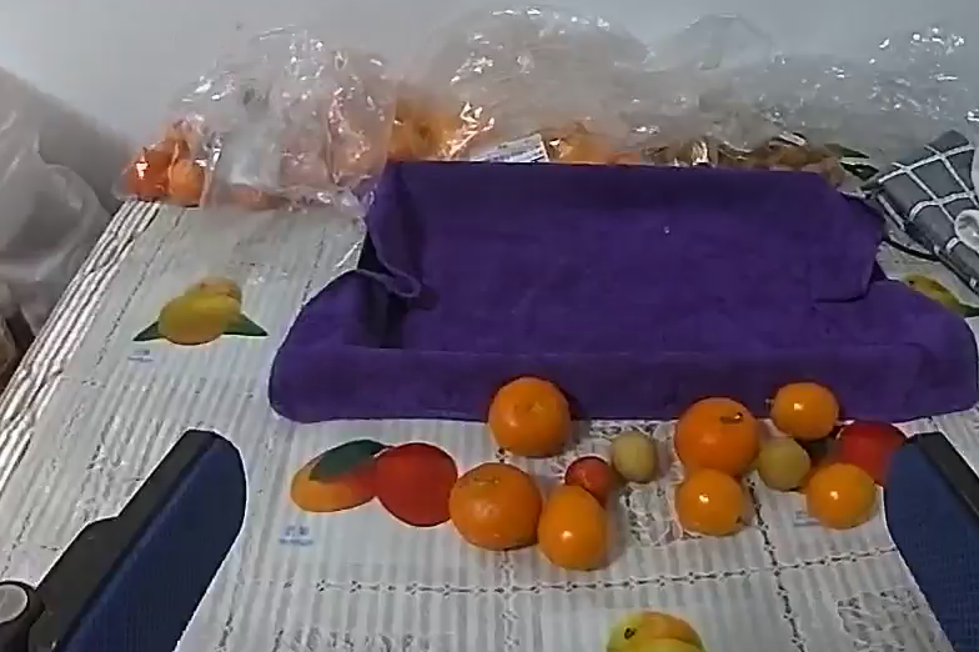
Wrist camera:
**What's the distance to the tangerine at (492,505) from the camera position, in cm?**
Approximately 32.1 cm

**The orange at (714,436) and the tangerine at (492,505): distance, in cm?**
Approximately 11.1 cm

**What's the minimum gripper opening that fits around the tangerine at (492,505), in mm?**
Approximately 40 mm

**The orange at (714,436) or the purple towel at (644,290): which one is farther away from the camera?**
The purple towel

